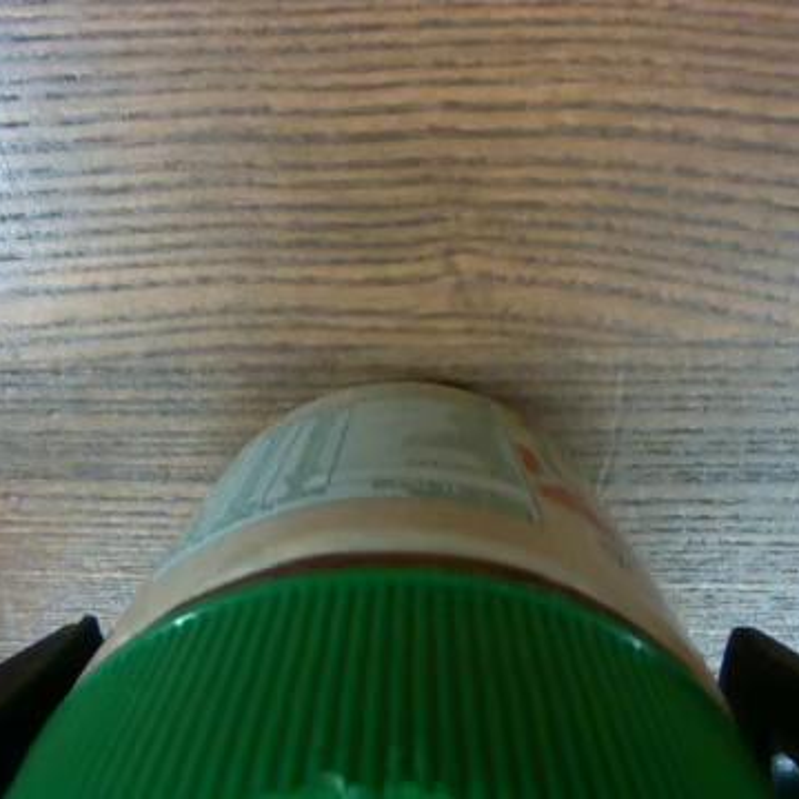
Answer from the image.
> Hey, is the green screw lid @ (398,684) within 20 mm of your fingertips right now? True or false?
false
